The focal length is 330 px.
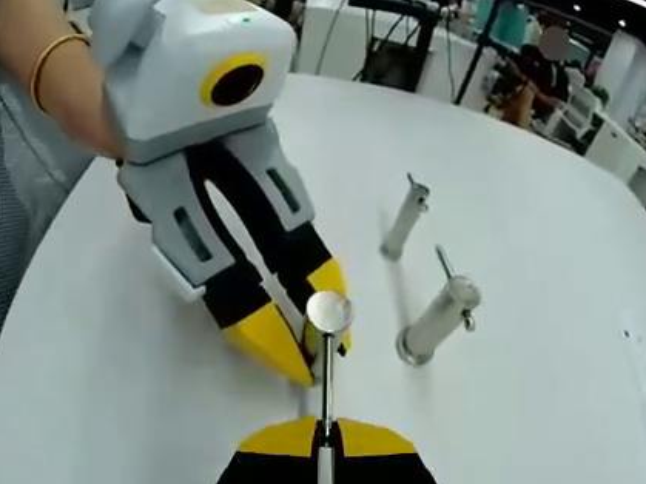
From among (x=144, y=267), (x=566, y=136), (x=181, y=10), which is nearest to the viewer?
(x=181, y=10)

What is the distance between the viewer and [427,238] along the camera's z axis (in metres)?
0.27

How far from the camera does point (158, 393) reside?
0.15 meters

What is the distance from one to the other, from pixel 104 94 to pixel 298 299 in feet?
0.45

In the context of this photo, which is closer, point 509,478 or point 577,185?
point 509,478

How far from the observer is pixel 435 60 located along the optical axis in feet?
5.64

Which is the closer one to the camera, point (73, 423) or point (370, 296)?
point (73, 423)

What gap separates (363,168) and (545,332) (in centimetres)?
23.2

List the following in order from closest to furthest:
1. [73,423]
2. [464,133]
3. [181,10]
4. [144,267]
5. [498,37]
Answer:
[181,10], [73,423], [144,267], [464,133], [498,37]

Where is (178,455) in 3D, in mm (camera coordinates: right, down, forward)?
(-73, 106, 127)

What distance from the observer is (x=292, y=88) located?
0.45 m

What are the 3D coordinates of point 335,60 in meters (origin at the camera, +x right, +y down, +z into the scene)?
(0.084, -1.115, 1.788)

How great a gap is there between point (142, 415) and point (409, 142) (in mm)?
391

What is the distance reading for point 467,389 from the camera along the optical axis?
18.0 centimetres

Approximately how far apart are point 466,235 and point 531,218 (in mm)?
131

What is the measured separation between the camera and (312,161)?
31.8 centimetres

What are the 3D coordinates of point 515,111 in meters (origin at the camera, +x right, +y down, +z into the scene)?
(1.262, -0.886, 1.763)

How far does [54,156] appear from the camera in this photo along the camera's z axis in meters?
0.24

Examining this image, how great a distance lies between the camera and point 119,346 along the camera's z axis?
0.16 meters

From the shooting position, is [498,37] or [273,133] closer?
[273,133]

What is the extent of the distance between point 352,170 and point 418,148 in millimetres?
120

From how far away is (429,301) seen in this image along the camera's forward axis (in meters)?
0.22

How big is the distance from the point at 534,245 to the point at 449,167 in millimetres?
137
